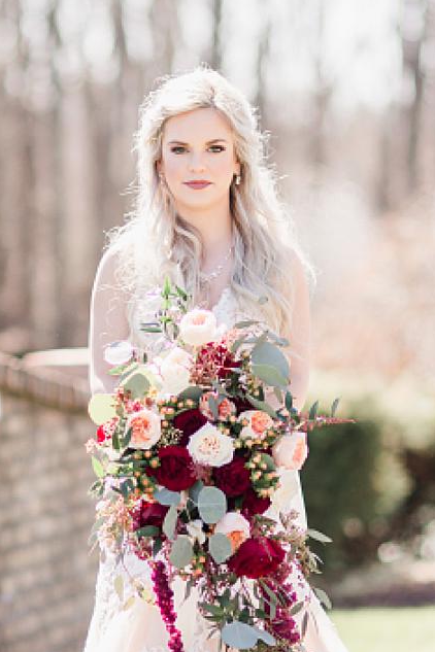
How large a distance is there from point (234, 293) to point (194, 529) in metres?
0.79

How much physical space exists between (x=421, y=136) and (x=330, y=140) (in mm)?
1785

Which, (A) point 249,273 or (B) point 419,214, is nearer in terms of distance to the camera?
(A) point 249,273

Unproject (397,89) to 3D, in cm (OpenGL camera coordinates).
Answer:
(334, 441, -2342)

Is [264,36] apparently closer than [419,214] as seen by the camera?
No

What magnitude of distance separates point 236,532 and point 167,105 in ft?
4.12

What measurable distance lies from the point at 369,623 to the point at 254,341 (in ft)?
20.5

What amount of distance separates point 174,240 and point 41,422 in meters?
4.51

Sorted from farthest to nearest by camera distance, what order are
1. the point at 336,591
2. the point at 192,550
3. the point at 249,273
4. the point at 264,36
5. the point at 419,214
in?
the point at 264,36
the point at 419,214
the point at 336,591
the point at 249,273
the point at 192,550

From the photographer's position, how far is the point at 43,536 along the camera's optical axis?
25.8 feet

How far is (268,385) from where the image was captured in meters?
3.01

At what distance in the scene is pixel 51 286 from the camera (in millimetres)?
24503

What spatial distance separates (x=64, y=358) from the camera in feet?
29.9

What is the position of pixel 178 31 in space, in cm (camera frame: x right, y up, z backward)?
(-69, 529, -2251)

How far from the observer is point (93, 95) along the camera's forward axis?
23.2 m

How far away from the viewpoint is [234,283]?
3432mm

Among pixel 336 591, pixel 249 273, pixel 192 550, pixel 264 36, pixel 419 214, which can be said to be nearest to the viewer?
pixel 192 550

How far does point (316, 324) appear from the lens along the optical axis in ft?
42.0

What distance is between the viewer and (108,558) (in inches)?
125

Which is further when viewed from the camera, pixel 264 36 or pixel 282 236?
pixel 264 36

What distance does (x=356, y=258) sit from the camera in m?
17.1

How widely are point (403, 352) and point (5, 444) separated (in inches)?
188

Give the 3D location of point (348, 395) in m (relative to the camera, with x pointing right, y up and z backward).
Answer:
(1.20, -0.63, -11.56)
